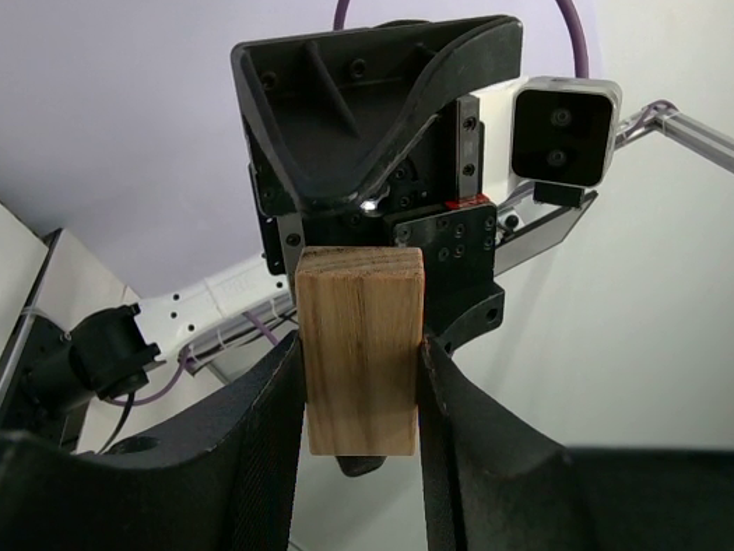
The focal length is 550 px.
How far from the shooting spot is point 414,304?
134 mm

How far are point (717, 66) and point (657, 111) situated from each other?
16.5cm

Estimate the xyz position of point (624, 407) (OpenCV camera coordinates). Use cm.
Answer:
(68.1, 35.0, 142.2)

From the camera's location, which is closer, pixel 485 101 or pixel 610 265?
pixel 485 101

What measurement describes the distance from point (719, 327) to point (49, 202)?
145.3cm

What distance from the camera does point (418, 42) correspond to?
0.19m

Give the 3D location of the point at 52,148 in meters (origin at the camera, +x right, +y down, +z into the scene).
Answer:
(-0.418, -0.168, 0.734)

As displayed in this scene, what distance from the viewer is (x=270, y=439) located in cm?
10.2

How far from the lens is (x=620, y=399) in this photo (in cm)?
139.5

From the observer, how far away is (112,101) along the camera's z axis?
72.1cm

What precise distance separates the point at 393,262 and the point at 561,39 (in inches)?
32.42

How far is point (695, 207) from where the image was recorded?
1.06 m

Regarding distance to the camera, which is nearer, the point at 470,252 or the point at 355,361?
the point at 355,361

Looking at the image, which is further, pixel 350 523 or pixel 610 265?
pixel 350 523

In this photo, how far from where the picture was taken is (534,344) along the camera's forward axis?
3.877 feet

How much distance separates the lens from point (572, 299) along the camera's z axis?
112.6 cm

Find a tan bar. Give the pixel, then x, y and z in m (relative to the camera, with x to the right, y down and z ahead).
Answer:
(362, 327), at (-0.001, 0.013, 0.137)

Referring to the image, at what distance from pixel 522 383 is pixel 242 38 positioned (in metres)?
0.93
